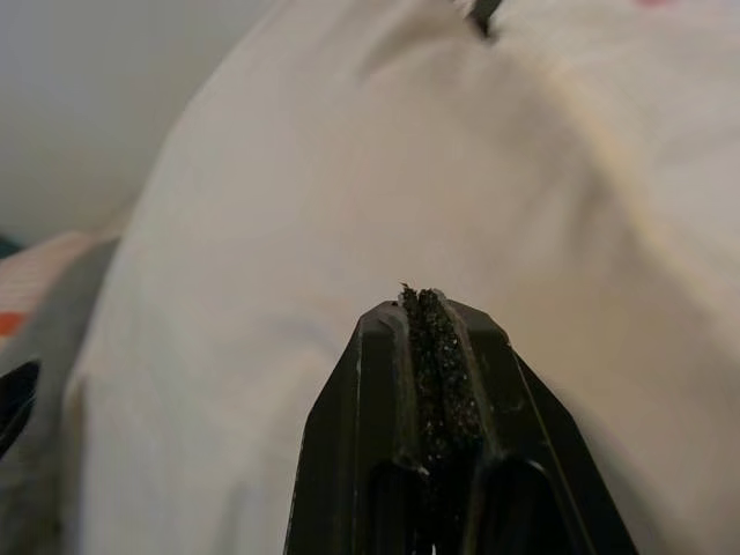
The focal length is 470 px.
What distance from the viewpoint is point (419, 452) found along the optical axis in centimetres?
6.1

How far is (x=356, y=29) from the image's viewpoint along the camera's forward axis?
0.980 ft

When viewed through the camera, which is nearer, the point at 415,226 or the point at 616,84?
the point at 415,226

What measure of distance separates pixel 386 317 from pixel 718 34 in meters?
0.265

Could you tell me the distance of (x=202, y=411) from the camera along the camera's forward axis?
0.577 ft

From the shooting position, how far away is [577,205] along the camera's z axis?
179 mm

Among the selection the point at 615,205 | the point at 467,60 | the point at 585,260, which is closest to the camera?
the point at 585,260

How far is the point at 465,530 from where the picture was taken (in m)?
0.062

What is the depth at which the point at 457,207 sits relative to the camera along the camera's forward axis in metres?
0.170

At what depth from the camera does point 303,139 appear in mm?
232

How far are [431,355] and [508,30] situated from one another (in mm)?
393

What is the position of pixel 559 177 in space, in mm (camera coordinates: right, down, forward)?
(75, -38, 188)

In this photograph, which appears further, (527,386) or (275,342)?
(275,342)

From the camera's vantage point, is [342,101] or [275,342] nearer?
[275,342]

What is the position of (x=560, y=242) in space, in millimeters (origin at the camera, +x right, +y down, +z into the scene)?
(64, -10, 160)

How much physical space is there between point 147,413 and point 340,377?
0.167 metres

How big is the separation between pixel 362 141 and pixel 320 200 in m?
0.036

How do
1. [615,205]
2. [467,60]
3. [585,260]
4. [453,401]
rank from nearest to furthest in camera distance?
[453,401], [585,260], [615,205], [467,60]

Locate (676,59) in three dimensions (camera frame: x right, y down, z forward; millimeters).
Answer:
(161, -112, 246)

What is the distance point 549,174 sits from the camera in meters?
0.186

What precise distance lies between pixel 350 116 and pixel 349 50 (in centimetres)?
7.8

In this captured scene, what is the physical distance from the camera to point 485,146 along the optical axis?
19.5cm

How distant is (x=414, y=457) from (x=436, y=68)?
0.227 metres
